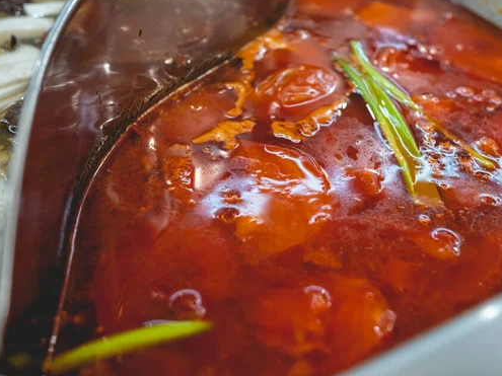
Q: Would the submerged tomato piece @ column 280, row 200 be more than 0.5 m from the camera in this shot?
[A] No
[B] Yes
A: A
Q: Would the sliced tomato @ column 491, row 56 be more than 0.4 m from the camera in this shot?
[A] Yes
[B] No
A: B
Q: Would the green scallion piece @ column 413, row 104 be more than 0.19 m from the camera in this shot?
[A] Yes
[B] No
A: A
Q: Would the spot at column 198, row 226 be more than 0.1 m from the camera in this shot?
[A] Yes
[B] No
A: A
